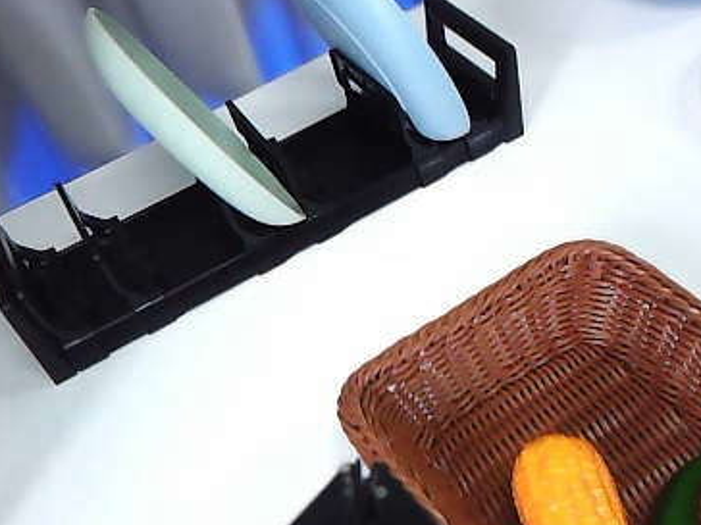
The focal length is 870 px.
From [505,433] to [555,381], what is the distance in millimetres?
46

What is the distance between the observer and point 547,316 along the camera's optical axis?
51.7 cm

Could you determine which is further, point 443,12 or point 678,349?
point 443,12

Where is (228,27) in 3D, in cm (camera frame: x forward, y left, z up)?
(78.7, 10.7, 20.6)

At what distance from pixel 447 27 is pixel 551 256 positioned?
347mm

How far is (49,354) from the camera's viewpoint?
1.980 ft

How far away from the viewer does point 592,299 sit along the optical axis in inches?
20.27

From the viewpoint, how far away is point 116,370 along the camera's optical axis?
24.61 inches

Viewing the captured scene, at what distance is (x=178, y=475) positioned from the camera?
0.548 metres

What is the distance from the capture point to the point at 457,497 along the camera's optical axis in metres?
0.471

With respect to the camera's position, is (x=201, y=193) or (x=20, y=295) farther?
(x=201, y=193)

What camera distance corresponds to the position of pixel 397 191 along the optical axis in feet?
2.240

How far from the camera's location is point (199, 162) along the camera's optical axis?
54.5 cm

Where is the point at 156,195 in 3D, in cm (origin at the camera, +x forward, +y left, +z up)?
(75.7, 16.6, 5.7)

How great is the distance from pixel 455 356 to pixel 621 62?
1.212 feet

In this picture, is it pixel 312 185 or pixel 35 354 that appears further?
pixel 312 185

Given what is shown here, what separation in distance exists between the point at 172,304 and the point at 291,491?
0.186 metres
